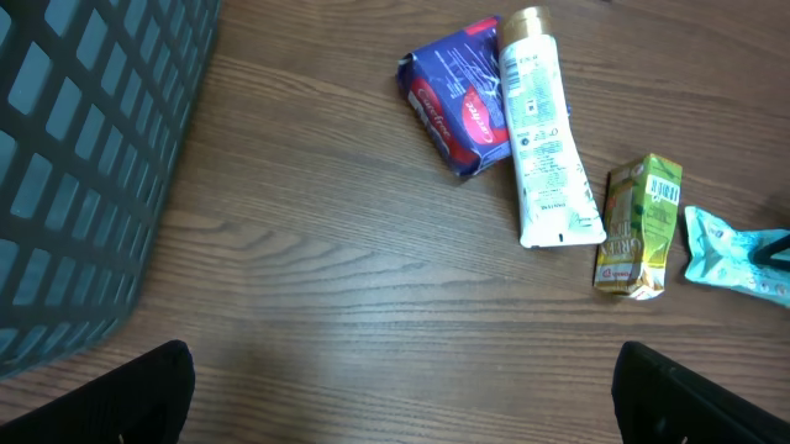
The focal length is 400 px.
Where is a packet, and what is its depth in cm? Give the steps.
Position in the image: (643, 199)
Opposite edges: (628, 295), (649, 155)
Apparent size = √((649 - 628)² + (295 - 155)²) = 142 px
Real size ≈ 13.7 cm
Depth = focal length × real size / apparent size = 400 × 13.7 / 142 = 38.6 cm
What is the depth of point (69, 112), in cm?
17.6
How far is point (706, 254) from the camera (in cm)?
41.3
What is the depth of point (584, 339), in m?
0.389
